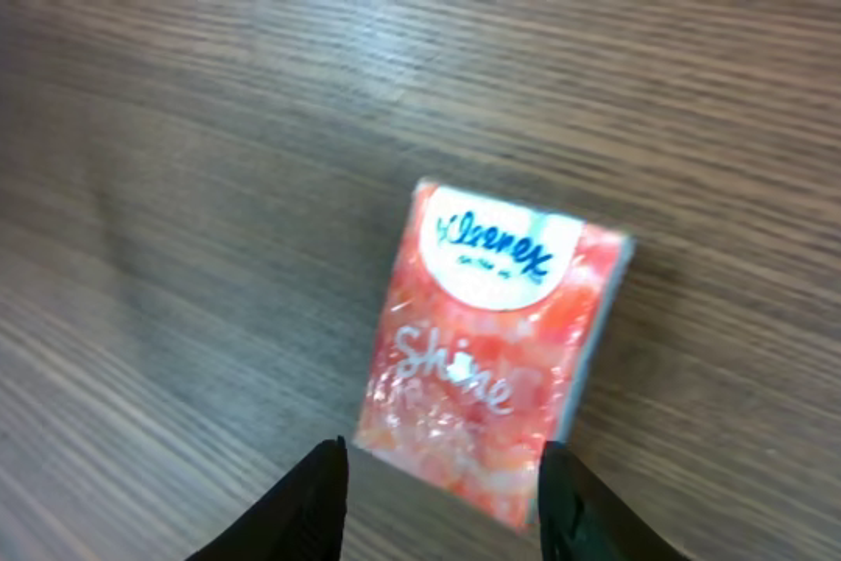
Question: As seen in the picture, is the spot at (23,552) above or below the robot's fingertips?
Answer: Below.

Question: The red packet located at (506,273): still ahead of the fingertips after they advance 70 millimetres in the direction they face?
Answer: No.

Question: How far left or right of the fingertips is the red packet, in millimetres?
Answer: right: 15

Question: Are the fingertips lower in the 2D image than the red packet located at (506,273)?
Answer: Yes.

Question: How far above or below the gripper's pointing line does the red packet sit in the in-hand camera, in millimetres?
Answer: up: 25

